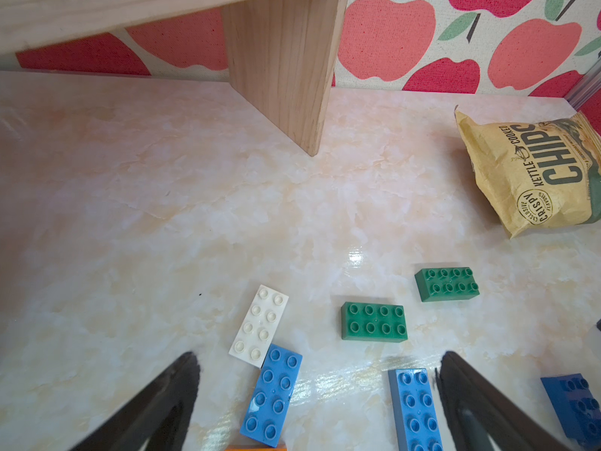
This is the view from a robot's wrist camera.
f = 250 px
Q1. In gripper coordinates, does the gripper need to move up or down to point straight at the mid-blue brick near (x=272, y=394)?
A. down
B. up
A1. A

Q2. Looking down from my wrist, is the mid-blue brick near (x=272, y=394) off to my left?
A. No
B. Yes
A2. B

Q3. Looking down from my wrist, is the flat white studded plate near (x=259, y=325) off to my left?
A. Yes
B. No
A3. A

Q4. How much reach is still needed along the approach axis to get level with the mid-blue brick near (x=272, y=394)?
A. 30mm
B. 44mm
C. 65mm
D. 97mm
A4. C

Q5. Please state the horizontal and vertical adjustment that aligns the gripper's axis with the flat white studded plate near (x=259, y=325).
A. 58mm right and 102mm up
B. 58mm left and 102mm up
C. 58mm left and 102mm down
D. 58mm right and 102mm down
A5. C

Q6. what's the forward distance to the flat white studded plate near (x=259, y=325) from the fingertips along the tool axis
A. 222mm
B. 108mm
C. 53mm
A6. B

